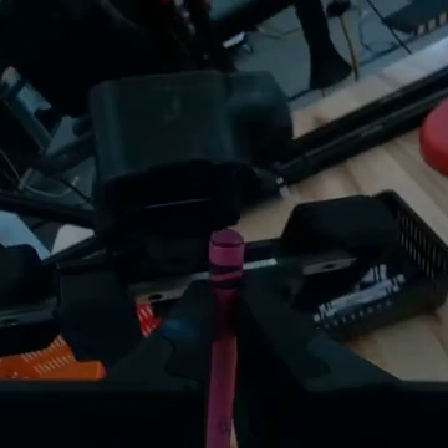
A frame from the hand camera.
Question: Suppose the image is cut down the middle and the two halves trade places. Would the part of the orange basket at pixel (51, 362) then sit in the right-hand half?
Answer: yes

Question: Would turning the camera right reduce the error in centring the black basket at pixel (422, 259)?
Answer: yes

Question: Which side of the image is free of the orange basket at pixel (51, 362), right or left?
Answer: right

